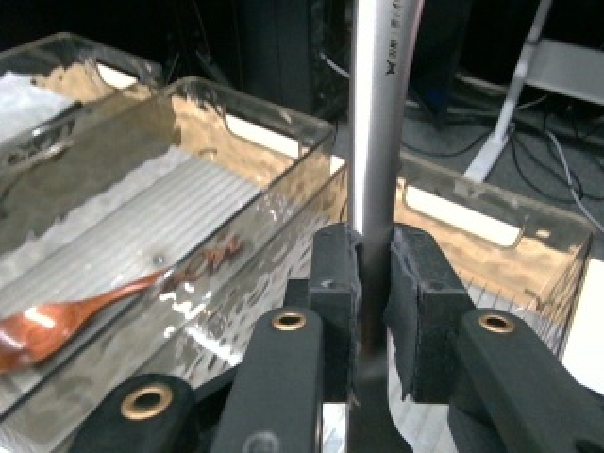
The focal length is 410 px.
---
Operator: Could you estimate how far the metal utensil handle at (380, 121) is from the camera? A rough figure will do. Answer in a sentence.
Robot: Relative to the camera, the metal utensil handle at (380, 121) sits at a depth of 3 inches.
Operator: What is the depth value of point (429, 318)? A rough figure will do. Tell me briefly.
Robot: Point (429, 318) sits 3 inches from the camera.
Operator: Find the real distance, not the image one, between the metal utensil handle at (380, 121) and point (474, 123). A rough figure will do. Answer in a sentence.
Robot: The estimated distance from point (474, 123) to the metal utensil handle at (380, 121) is 69 inches.
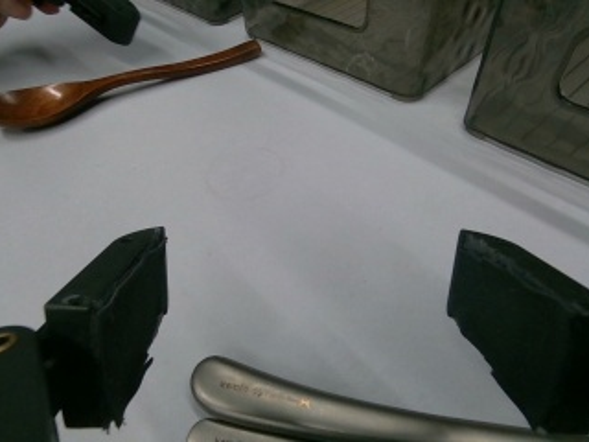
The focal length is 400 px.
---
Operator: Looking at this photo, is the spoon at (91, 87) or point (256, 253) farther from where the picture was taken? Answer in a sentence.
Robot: Given the spoon at (91, 87) and point (256, 253), the farther one from the lens is the spoon at (91, 87).
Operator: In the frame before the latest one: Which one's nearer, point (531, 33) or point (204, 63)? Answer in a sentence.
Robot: Comparing point (531, 33) and point (204, 63), the smaller distance from the camera belongs to point (531, 33).
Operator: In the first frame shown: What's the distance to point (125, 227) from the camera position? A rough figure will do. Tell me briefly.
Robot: Point (125, 227) has a depth from the camera of 14 inches.
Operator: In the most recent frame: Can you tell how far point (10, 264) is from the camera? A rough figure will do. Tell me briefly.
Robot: Point (10, 264) sits 7 inches from the camera.
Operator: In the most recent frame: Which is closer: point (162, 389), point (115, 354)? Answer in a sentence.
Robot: Comparing how far point (162, 389) and point (115, 354) are from the camera, the nearer is point (115, 354).
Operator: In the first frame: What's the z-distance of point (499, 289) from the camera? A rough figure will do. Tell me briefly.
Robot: The distance between the lens and point (499, 289) is 11 inches.
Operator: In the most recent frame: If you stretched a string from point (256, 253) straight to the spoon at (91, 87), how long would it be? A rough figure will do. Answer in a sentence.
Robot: The distance from point (256, 253) to the spoon at (91, 87) is 7 inches.
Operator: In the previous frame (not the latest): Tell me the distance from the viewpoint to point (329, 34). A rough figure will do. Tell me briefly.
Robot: In camera coordinates, point (329, 34) has a depth of 57 inches.
